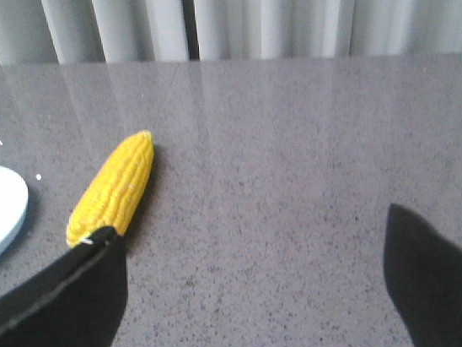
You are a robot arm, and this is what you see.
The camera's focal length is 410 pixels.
How far to go forward till I'm level with the plate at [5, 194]?
Answer: 29.0 cm
Compared with the jaws, is the plate on the left or the right?
Answer: left
Along the line the hand is pointing, how far ahead of the fingertips does the corn lie?
Answer: 22.2 cm
Tell me the sideways offset of the corn relative to the end effector.
Answer: 12.7 cm to the left
